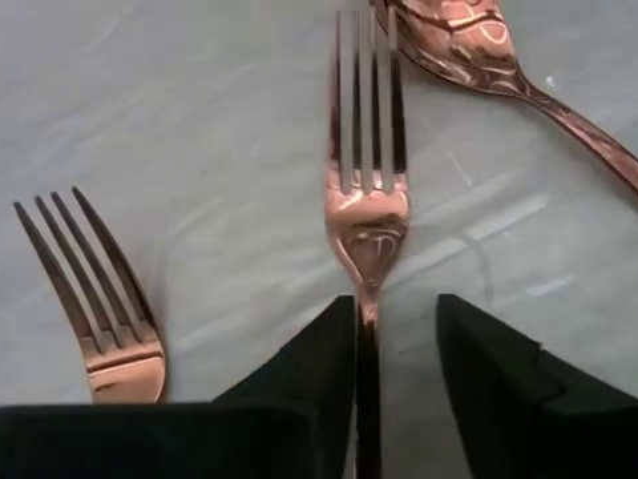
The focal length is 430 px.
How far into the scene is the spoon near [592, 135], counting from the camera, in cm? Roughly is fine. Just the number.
11
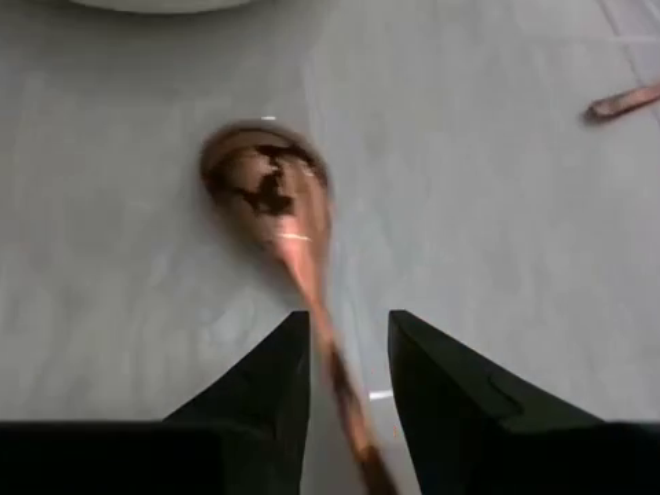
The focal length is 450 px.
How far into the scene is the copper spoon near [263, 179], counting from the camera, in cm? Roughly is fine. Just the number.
15
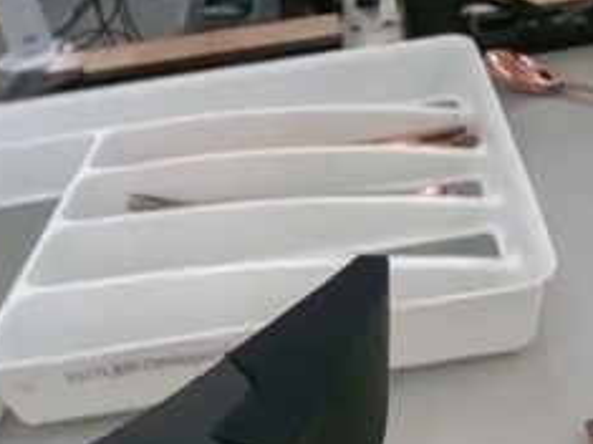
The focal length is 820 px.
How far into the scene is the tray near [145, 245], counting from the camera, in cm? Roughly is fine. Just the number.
48
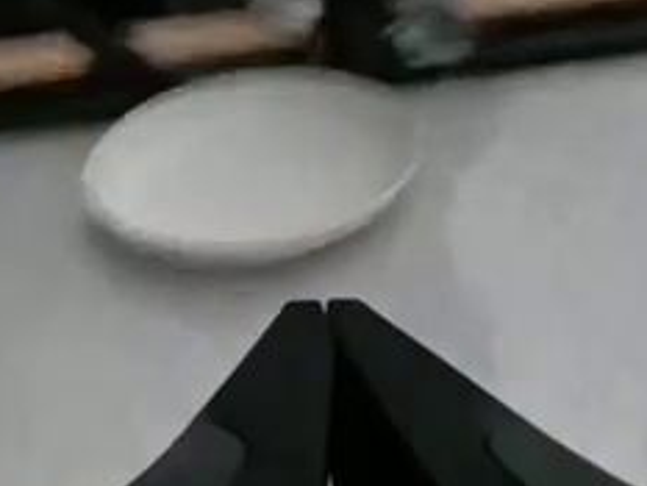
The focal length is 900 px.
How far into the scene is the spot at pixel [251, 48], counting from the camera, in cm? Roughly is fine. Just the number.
67
